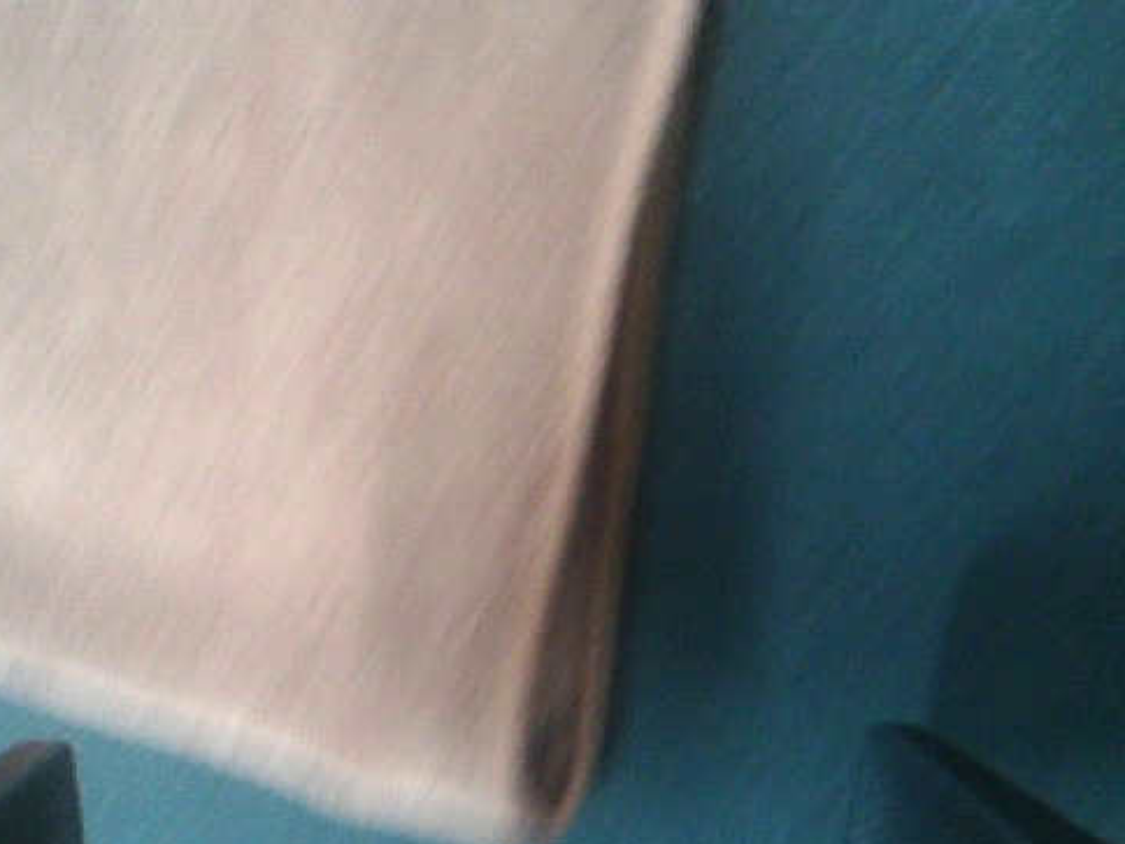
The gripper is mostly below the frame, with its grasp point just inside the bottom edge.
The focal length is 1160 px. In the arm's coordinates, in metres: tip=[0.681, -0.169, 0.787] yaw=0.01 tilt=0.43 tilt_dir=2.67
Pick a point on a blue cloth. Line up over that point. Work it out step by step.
Blue cloth: pixel (923, 482)
Where the gripper would land: (530, 738)
Offset right in the picture ~ 0.042 m
Offset up in the picture ~ 0.034 m
Picture right, in the arm's axes = (cos(yaw), sin(yaw)) = (cos(0.01), sin(0.01)) = (1.000, 0.010)
Picture up, in the arm's axes = (-sin(yaw), cos(yaw)) = (-0.010, 1.000)
Move = offset right * picture right + offset up * picture up = 0.042 * (1.000, 0.010) + 0.034 * (-0.010, 1.000) = (0.042, 0.034) m
Target = tip + move = (0.681, -0.169) + (0.042, 0.034) = (0.723, -0.135) m
Distance to move = sqrt(0.042**2 + 0.034**2) = 0.054 m
Lined up already (within 0.02 m)? 0.054 >= 0.02, so no
